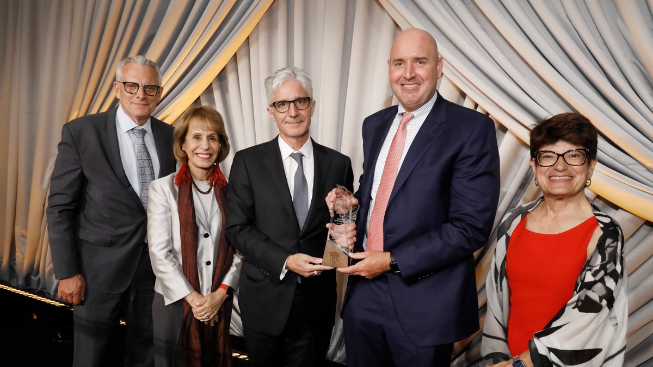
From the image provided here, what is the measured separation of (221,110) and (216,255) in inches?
61.0

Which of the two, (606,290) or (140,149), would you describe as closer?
(606,290)

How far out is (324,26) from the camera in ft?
10.5

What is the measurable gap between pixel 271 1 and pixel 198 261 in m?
1.81

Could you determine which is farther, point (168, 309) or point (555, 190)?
point (168, 309)

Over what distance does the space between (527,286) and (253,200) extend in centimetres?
119

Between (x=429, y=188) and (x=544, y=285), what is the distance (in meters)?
0.53

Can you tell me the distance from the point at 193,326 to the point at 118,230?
0.67 meters

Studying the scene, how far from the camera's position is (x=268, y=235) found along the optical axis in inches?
86.7

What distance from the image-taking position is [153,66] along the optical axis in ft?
8.96

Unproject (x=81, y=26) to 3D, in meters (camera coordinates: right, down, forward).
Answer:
(-2.03, -1.31, 4.11)

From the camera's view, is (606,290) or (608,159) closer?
(606,290)

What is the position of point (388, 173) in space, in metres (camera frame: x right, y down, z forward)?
(0.25, -0.04, 2.00)

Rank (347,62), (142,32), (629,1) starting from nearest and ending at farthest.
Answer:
1. (629,1)
2. (347,62)
3. (142,32)

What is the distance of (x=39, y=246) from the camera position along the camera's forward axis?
14.3 ft

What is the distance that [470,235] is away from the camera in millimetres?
1847

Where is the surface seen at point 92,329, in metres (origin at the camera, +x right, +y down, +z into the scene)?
(-1.24, 0.77, 2.61)

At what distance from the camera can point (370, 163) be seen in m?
2.11

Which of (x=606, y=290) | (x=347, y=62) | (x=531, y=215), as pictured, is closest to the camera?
(x=606, y=290)

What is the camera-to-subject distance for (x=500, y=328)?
6.23 feet

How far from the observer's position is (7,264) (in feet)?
15.0

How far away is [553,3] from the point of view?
99.6 inches

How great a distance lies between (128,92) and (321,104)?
1150mm
